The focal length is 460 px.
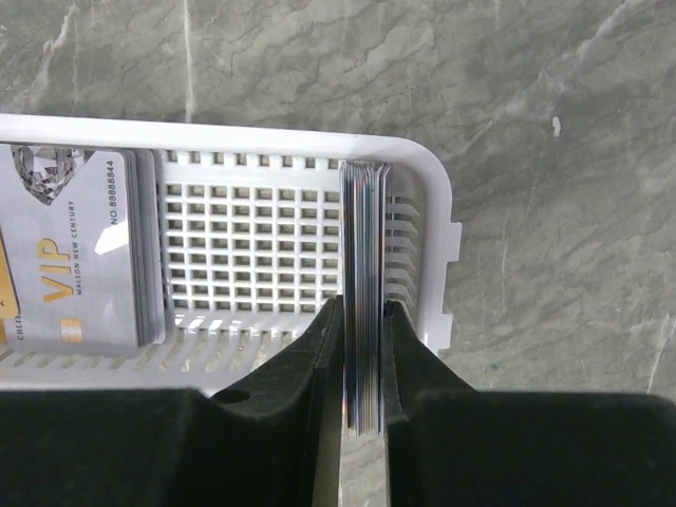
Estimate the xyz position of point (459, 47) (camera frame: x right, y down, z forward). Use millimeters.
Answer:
(50, -85, 183)

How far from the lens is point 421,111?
19.0cm

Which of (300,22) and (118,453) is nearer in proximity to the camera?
(118,453)

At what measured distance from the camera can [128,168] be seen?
0.604ft

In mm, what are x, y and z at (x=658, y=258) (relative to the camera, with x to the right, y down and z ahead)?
(150, 2, 199)

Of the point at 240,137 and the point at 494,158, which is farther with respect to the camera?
the point at 494,158

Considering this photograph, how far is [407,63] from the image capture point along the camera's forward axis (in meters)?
0.186

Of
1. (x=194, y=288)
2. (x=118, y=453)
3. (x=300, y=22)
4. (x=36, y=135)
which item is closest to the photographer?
(x=118, y=453)

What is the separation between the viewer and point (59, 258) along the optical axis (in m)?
0.193

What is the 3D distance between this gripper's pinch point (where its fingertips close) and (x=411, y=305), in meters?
0.052

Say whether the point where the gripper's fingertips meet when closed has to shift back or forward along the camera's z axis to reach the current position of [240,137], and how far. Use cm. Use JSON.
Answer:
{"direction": "forward", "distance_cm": 2.1}

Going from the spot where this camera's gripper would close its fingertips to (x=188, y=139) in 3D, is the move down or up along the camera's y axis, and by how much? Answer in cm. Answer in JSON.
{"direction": "up", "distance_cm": 5.9}

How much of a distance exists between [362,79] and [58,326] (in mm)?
163

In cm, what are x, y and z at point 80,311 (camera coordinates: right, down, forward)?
(-10.5, 2.4, 19.9)

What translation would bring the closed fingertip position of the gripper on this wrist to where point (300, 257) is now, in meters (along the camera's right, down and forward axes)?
(-0.025, -0.016, 0.051)

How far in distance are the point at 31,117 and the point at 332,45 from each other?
11.0cm

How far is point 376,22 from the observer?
183 millimetres

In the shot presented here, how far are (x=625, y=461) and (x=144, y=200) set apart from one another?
197 mm

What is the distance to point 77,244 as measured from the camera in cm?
19.1

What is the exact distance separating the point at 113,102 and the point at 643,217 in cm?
23.6

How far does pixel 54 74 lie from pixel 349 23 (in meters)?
0.122

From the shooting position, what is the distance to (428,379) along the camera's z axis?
8.1 centimetres

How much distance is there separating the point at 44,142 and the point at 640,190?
0.237 m

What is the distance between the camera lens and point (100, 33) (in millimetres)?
191

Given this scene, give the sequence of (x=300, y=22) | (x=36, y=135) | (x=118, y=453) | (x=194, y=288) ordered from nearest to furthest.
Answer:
(x=118, y=453)
(x=36, y=135)
(x=300, y=22)
(x=194, y=288)

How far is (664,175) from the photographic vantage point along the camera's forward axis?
0.190m
